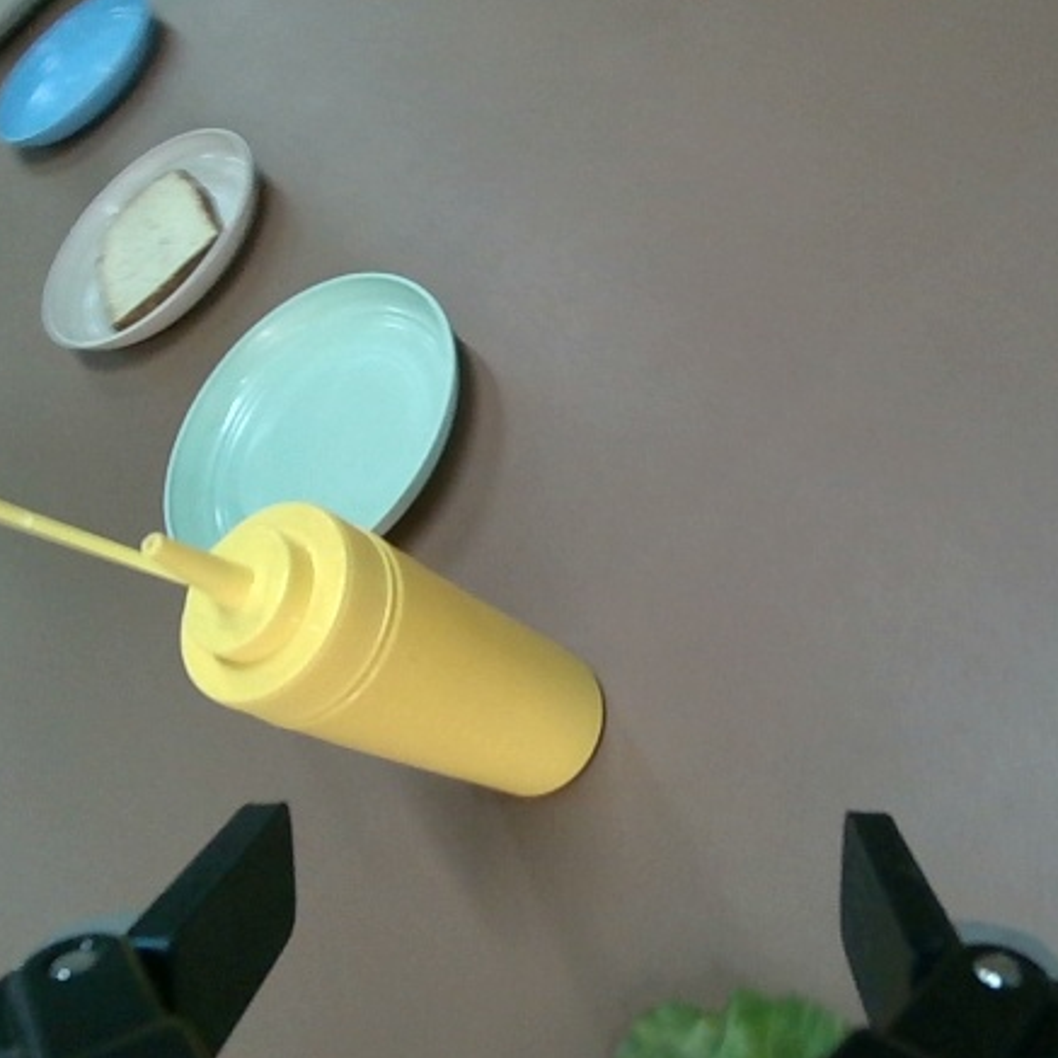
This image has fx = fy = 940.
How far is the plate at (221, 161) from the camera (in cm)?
68.5
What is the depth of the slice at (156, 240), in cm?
68.9
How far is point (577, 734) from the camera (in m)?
0.367
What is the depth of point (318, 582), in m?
0.256
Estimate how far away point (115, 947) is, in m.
0.109
